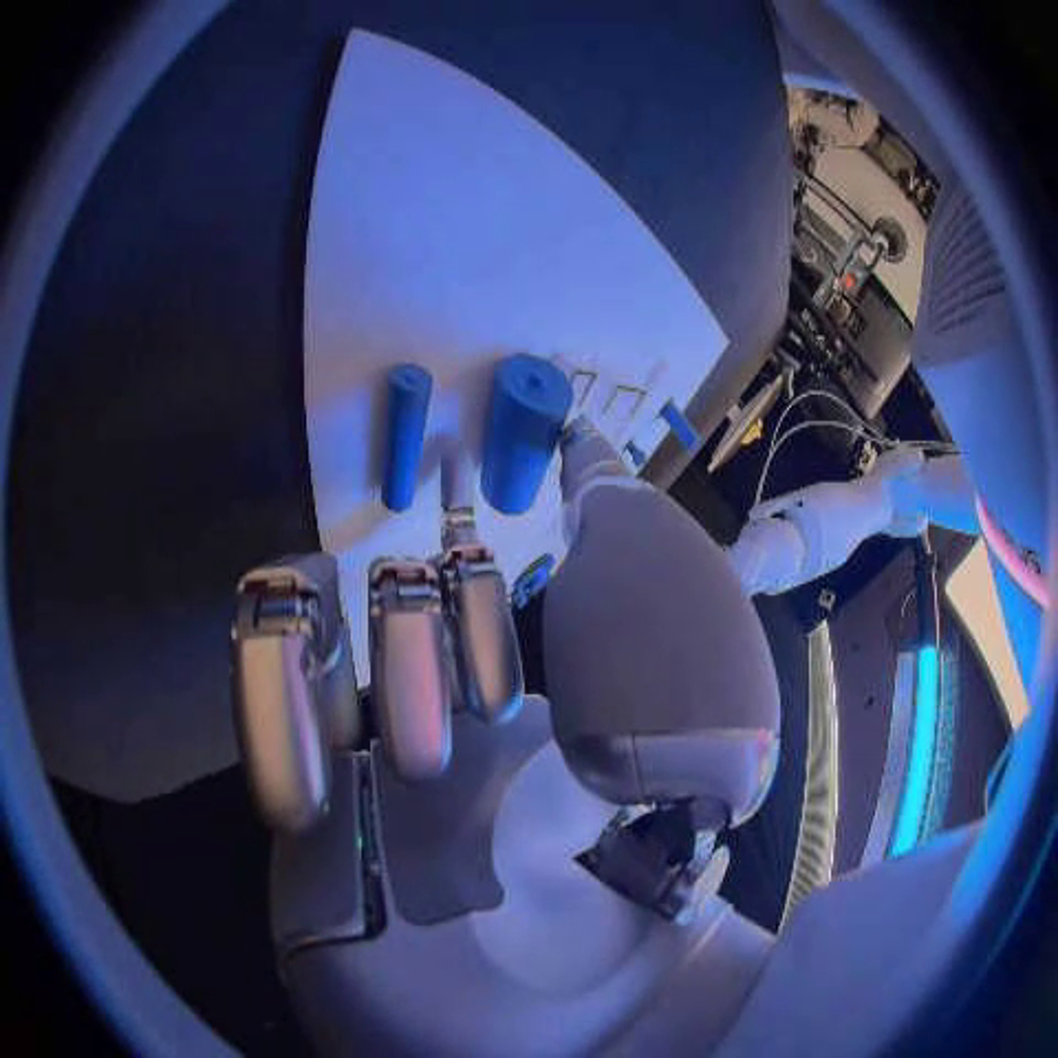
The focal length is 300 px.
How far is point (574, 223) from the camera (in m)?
0.091
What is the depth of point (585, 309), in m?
0.127
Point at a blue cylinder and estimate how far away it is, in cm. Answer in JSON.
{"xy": [408, 386], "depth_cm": 8.5}
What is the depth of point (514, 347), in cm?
11.9
